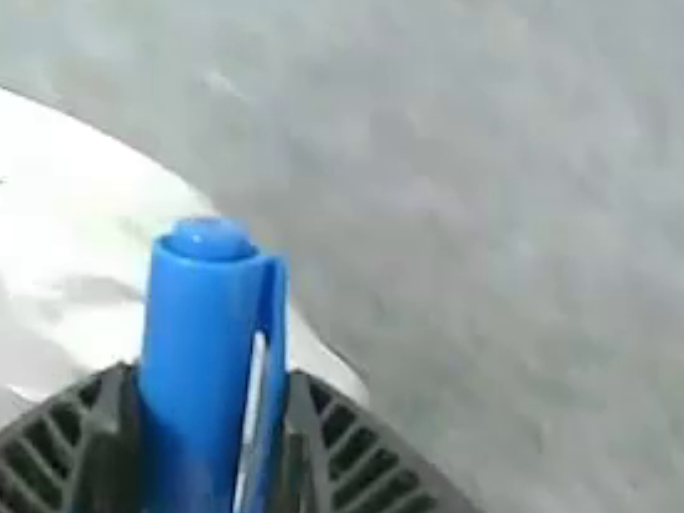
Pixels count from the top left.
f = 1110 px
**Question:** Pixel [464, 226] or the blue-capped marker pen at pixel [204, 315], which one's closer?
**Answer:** blue-capped marker pen at pixel [204, 315]

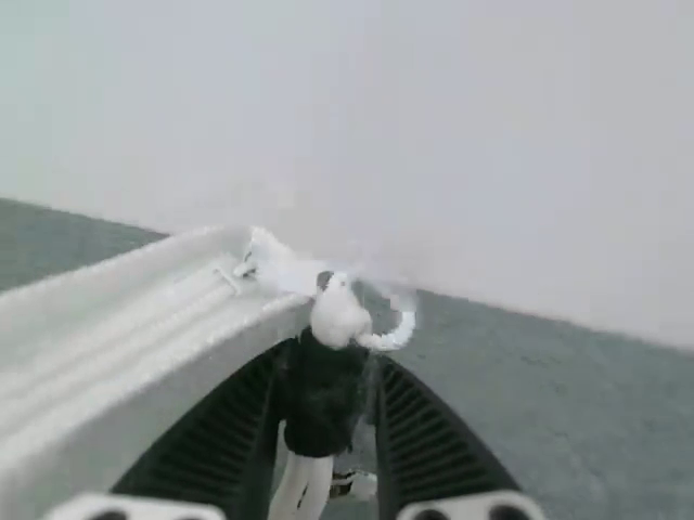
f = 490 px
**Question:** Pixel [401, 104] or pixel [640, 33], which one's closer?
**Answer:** pixel [640, 33]

